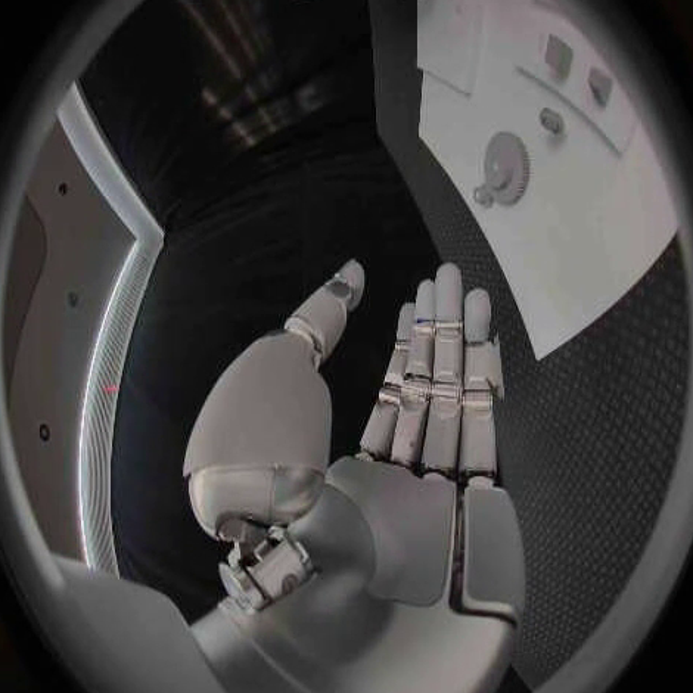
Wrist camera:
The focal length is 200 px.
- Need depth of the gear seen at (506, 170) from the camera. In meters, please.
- ~0.118 m.
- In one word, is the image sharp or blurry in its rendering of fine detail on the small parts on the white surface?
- Blurry
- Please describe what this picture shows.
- A fisheye view shows a robotic hand with its fingers extended near a white surface that holds a toothed gear and several small gray parts.
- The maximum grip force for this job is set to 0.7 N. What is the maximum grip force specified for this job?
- 0.7 N
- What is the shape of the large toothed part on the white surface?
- It is round, with teeth around its edge.
